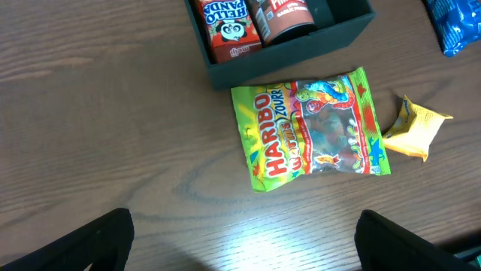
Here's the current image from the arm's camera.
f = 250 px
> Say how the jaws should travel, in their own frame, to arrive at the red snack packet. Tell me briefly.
Move 1.0 cm to the left, 4.8 cm up and 24.7 cm forward.
